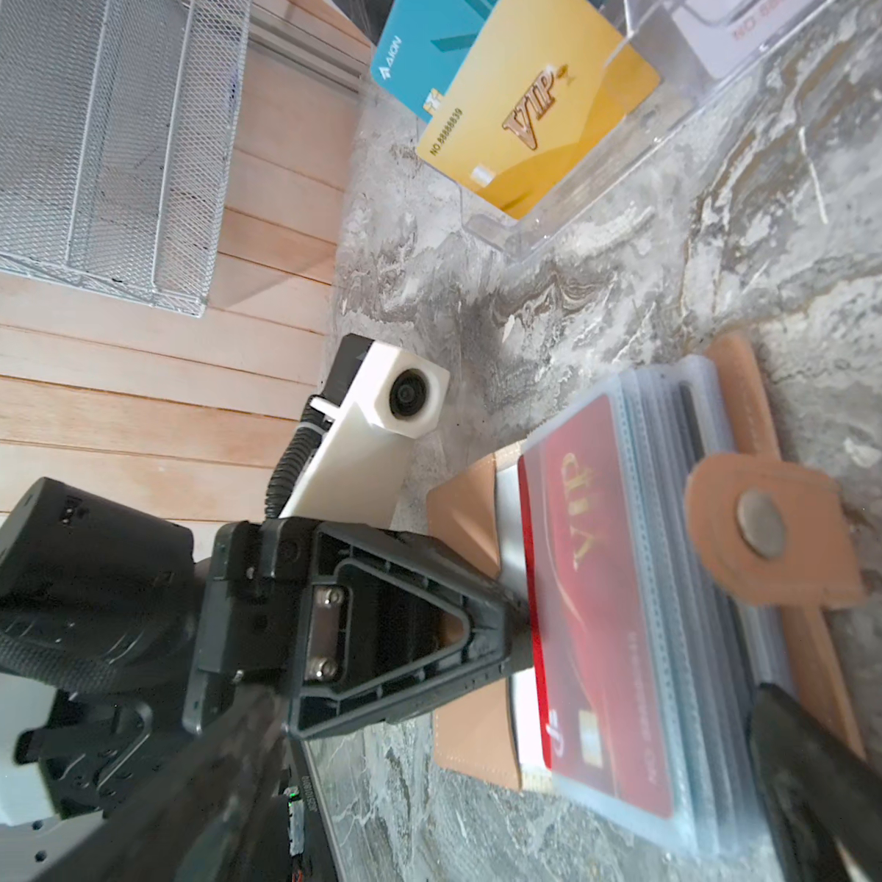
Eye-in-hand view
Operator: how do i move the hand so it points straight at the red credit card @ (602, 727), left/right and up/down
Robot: Right by 2.2 cm, then down by 2.1 cm
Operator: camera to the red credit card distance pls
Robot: Approximately 11.4 cm
